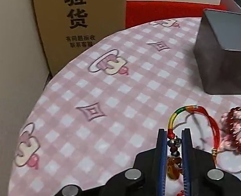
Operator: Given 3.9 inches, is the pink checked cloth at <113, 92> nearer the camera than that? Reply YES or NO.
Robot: NO
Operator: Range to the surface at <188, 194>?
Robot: 2.8 inches
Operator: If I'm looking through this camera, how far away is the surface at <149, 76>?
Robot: 9.8 inches
